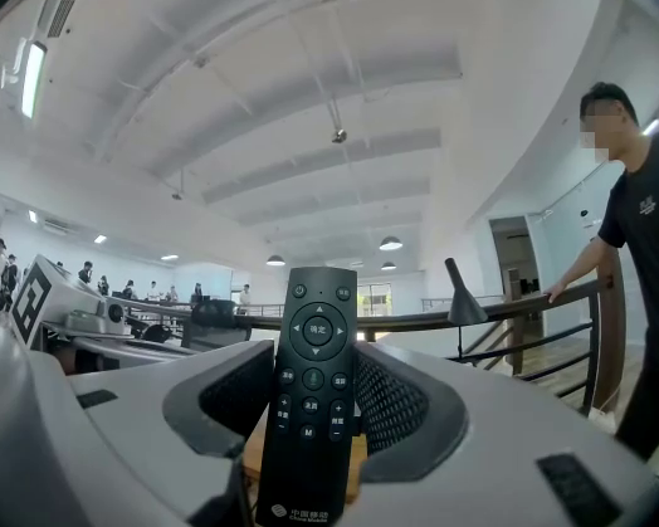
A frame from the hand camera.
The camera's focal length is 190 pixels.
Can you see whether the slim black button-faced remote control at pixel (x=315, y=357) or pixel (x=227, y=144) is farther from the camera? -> Pixel (x=227, y=144).
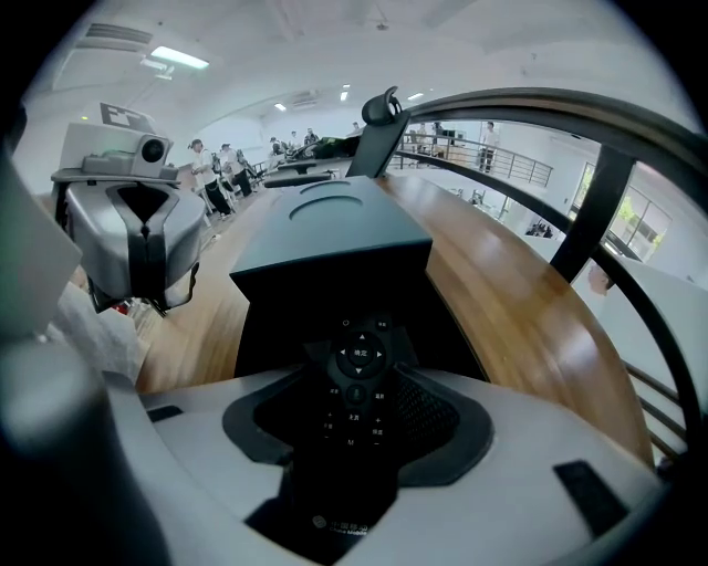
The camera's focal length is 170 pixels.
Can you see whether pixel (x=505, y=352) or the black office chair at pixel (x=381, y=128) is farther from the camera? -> The black office chair at pixel (x=381, y=128).
